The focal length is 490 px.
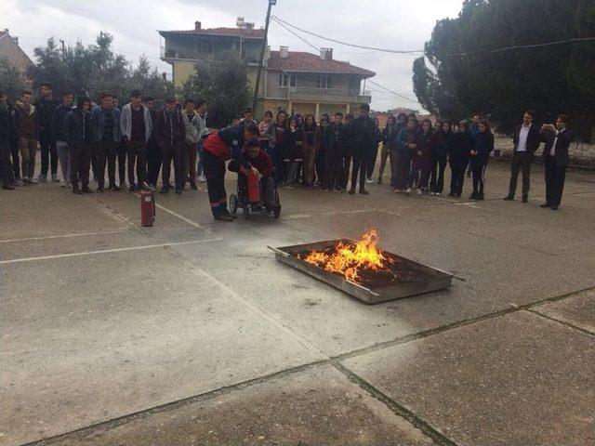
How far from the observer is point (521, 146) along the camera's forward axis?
1112 cm

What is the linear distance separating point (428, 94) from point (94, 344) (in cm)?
2939

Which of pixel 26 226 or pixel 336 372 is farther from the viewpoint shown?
pixel 26 226

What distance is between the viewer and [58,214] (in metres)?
8.23

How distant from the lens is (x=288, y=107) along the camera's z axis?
51.6 m

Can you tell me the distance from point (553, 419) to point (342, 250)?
3.26 metres

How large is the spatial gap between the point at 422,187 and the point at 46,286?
9.41 metres

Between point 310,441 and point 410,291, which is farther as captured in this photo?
point 410,291

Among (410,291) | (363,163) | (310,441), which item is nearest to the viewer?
(310,441)

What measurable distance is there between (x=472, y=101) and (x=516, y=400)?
22.1 meters

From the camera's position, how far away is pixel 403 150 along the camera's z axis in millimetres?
11773

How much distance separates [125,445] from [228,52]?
132 ft

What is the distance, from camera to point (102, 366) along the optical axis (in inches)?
134

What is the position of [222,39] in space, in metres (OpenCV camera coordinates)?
(-7.86, -19.28, 50.94)

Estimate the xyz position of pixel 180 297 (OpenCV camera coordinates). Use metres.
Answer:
(-1.13, 0.72, 4.70)

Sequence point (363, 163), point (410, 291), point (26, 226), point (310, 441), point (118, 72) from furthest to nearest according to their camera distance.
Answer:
point (118, 72) > point (363, 163) > point (26, 226) > point (410, 291) > point (310, 441)

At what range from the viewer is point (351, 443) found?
2.71 meters

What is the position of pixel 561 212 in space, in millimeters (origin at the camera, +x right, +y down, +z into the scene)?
(5668, -230, 10430)

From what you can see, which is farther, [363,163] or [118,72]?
[118,72]

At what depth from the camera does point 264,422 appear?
112 inches

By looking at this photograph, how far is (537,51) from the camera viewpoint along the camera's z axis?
1959 centimetres

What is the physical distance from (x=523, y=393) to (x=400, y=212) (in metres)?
6.64

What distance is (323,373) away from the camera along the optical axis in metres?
3.43
